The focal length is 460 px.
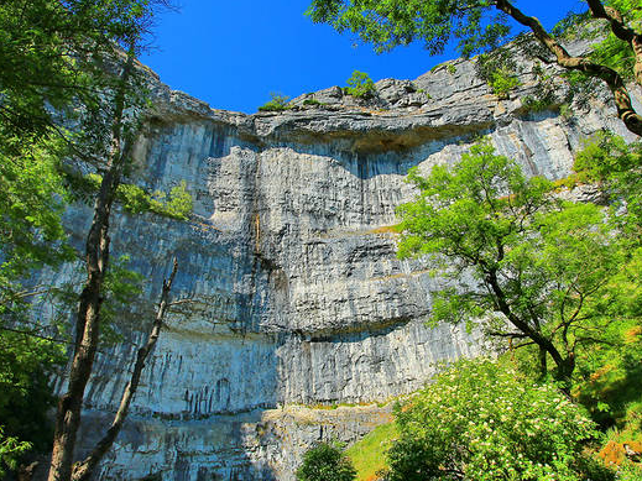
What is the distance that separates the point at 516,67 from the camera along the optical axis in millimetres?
9441

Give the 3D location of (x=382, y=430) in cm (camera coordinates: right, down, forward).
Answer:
(312, 949, 2260)

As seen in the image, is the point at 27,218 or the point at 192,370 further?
the point at 192,370

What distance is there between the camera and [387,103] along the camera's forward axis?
40705mm

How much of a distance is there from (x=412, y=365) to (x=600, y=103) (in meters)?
23.4

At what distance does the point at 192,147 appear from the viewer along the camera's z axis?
32776 millimetres

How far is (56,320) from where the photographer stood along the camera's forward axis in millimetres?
11039

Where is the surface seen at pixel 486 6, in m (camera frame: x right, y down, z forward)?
(3.18, -4.48, 8.50)

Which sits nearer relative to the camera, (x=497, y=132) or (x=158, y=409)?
(x=158, y=409)

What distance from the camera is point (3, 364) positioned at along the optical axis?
9.82 meters

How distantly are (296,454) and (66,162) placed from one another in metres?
18.5

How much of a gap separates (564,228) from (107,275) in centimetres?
1128

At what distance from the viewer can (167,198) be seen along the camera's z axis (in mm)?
30355

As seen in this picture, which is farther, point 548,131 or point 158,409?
point 548,131

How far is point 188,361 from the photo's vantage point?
85.7ft

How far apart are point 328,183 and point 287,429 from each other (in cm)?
1741

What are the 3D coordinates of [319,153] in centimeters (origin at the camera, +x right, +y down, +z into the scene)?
(-3, -669, 3515)

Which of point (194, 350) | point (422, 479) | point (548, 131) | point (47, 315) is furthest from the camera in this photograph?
point (548, 131)

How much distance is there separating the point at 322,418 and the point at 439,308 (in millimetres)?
14904

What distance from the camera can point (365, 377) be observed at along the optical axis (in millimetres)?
27160

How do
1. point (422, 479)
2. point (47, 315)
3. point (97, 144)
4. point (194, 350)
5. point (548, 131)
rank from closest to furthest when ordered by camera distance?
point (97, 144) → point (422, 479) → point (47, 315) → point (194, 350) → point (548, 131)

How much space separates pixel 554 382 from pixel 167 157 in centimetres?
2832

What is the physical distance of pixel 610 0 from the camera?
9.33 metres
